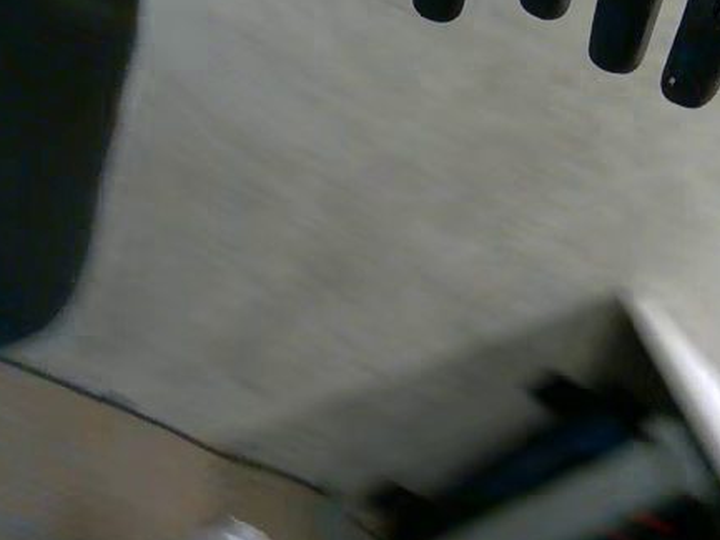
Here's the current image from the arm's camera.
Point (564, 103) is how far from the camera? It's 83.5 cm away.
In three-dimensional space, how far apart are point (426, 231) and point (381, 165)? ~14.0 cm
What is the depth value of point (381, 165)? Point (381, 165) sits about 88.1 cm away.
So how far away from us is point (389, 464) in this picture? 140.7 cm, roughly.
